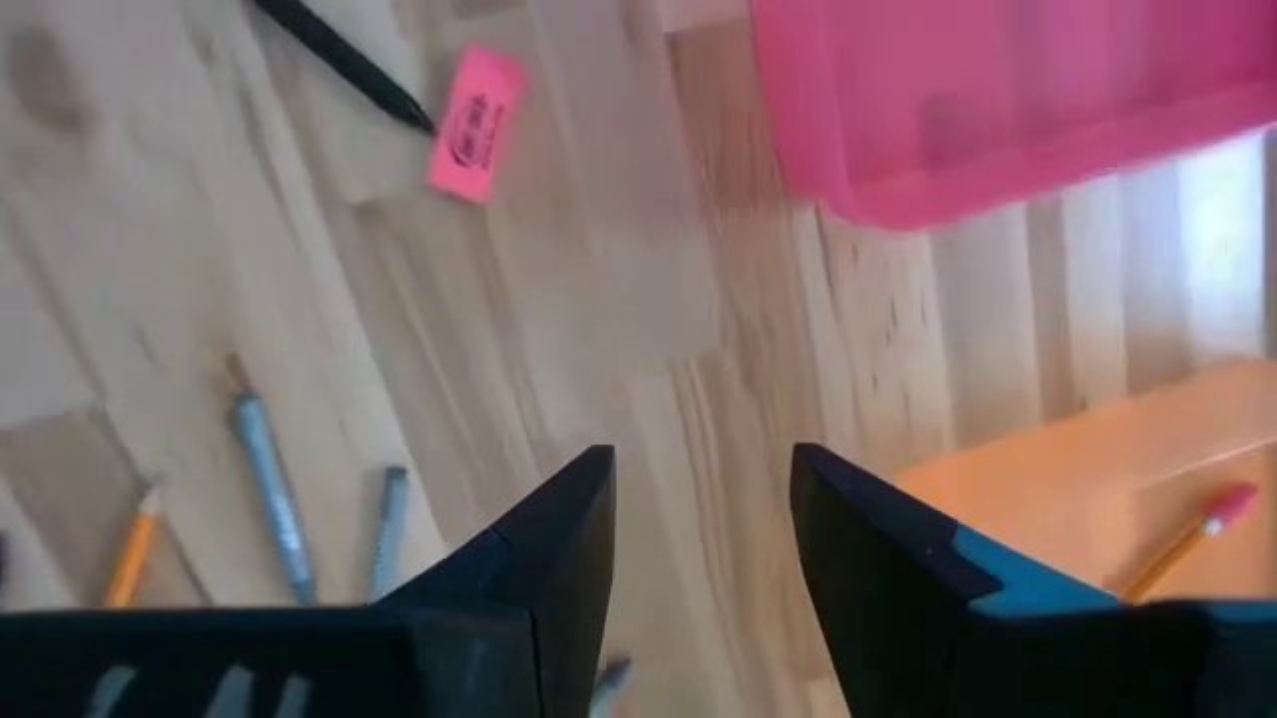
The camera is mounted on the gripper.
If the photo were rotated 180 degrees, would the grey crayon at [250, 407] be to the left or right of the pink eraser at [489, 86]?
right
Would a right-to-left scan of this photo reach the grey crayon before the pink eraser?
no
